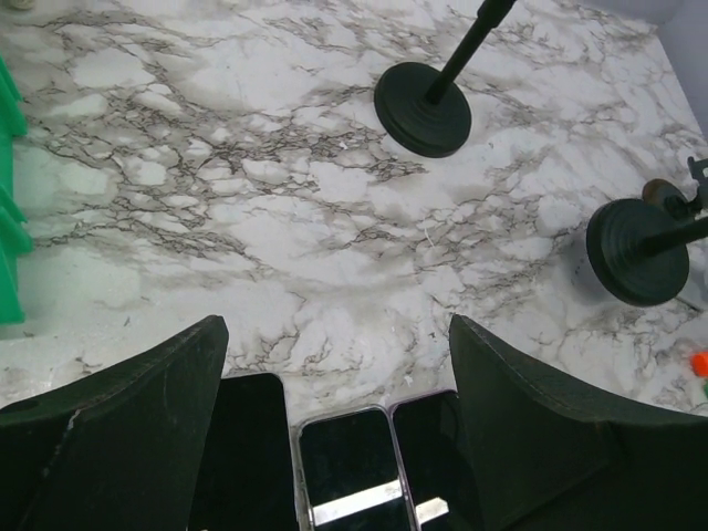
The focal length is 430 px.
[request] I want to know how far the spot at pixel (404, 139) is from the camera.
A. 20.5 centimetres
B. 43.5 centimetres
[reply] B
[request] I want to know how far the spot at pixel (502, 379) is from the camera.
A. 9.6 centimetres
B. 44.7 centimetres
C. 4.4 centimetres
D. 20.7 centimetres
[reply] A
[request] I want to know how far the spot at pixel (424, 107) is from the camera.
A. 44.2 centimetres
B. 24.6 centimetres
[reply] A
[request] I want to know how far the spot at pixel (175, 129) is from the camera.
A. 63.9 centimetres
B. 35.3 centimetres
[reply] B
